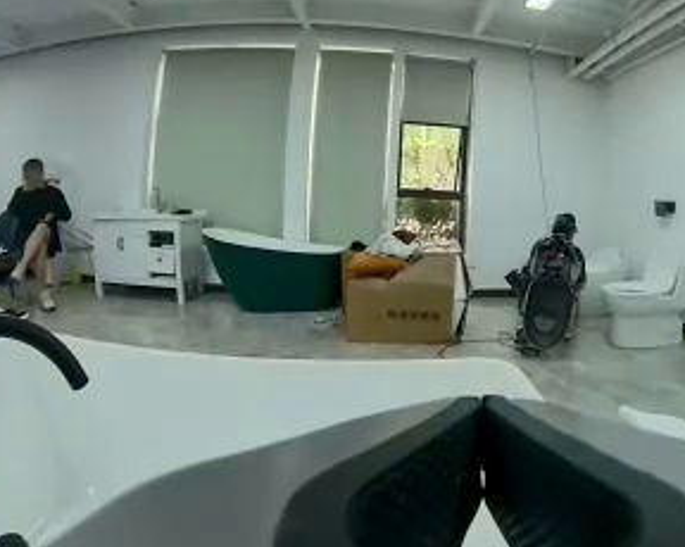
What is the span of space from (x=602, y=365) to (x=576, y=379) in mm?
292

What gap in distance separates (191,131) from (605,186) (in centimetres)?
440.2

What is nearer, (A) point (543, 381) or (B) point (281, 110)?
(A) point (543, 381)

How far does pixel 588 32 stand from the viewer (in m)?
2.410

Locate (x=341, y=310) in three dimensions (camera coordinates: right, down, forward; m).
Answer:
(-0.015, 0.319, 3.207)

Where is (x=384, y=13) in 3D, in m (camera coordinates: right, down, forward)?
(0.234, -2.380, 2.834)

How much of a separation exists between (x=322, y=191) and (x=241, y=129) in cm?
103.3

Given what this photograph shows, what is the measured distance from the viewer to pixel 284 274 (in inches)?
120.31

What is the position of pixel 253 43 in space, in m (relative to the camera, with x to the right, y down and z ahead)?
(-1.030, -2.239, 3.339)

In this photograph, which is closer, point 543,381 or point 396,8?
point 543,381

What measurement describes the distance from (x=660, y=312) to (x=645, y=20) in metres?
2.214

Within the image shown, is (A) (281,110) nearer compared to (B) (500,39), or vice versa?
(B) (500,39)

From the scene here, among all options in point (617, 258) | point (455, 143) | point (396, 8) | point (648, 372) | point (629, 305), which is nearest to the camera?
point (648, 372)

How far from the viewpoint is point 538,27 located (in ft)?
8.381

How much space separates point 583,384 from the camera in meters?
1.641

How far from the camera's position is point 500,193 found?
3.280 meters

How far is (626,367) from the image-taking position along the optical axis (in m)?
1.709

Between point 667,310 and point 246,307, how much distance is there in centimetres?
331.4

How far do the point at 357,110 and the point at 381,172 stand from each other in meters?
0.665

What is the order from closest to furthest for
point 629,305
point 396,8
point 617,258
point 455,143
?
point 629,305 < point 617,258 < point 396,8 < point 455,143

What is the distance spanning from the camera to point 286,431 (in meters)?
0.783

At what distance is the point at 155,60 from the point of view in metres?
3.506

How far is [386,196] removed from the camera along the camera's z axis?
3.516m
